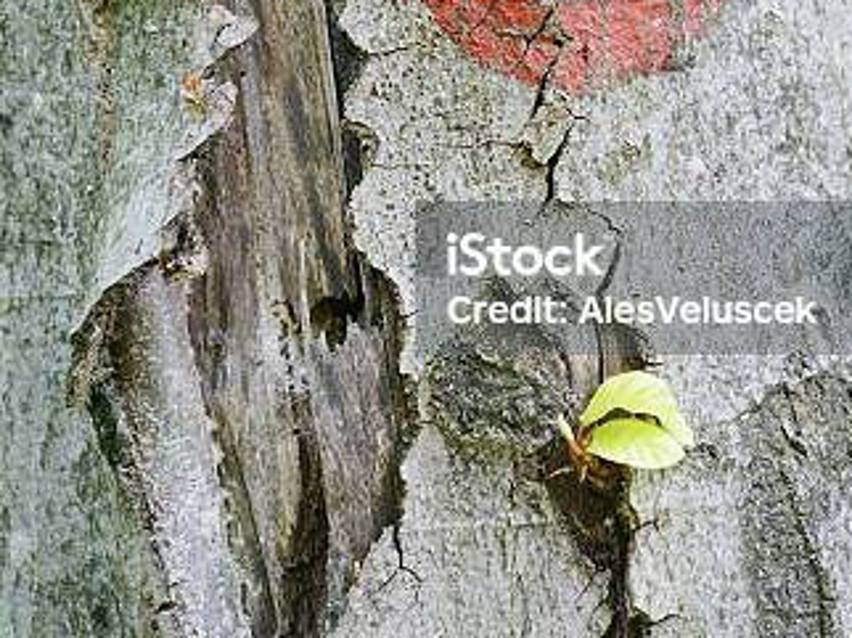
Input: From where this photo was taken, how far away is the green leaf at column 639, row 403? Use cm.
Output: 71.9 cm
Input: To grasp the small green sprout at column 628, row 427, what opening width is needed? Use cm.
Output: 3.2 cm
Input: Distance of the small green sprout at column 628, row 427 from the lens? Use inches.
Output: 28.2 in
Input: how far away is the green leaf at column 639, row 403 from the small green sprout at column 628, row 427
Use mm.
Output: 7 mm
